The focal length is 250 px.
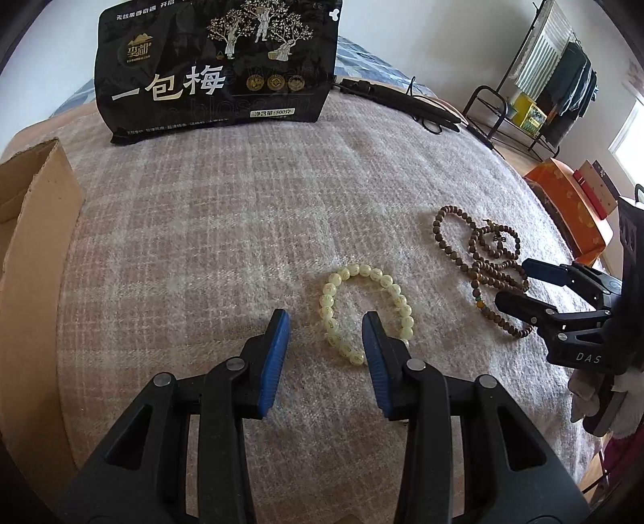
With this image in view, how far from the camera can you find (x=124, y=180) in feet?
0.486

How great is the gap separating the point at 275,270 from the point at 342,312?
0.147 feet

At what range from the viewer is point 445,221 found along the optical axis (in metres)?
0.200

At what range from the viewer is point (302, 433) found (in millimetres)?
95

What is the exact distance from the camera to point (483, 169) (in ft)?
0.984

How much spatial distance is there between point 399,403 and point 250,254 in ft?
0.369

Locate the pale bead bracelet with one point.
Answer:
[364,310]

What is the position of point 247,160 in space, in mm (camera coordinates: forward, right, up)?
(186, -62, 76)

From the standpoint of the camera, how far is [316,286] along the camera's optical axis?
14.0 cm

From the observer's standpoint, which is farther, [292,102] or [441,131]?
[441,131]

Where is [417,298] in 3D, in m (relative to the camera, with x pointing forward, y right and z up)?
(0.151, 0.061, -0.029)

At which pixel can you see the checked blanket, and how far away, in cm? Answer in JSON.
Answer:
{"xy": [201, 226], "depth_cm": 14.3}

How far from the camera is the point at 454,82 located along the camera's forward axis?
4.657 ft

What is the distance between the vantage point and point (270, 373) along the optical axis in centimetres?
7.9

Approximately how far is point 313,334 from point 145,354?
0.301ft

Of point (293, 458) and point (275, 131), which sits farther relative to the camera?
point (275, 131)

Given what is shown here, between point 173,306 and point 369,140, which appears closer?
point 173,306

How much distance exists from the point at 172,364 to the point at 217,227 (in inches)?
3.39

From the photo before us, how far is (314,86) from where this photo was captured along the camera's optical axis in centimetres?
20.7
